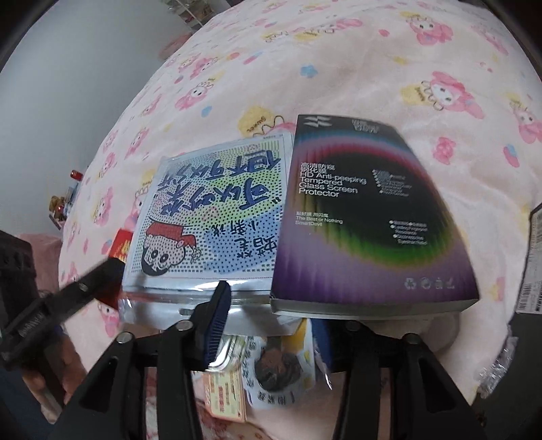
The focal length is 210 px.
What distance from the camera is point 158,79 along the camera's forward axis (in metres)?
0.508

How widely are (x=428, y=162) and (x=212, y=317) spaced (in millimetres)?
200

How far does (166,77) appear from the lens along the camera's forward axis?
0.463m

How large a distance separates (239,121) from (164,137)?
0.152 meters

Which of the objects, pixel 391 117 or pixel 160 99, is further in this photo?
pixel 160 99

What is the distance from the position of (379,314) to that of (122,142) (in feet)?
1.995

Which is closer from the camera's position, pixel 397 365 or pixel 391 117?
pixel 397 365

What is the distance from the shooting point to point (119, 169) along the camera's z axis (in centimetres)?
35.2

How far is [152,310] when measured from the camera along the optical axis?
0.147 metres

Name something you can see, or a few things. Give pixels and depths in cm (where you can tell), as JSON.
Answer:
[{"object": "paper voucher", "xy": [227, 396], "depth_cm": 12.9}, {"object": "barcode label", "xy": [532, 270]}]

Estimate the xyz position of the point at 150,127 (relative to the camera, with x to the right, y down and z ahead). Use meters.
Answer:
(-0.248, -0.219, 0.347)

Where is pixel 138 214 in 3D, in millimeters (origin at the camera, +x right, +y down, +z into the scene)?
(-192, -25, 264)

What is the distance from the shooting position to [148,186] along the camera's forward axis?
27.2cm

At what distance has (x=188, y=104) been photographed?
11.50 inches

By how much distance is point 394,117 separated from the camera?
16.4cm

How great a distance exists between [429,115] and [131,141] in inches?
21.55

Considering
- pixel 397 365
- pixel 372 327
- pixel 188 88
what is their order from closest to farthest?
1. pixel 397 365
2. pixel 372 327
3. pixel 188 88

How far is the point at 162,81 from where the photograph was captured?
461 mm
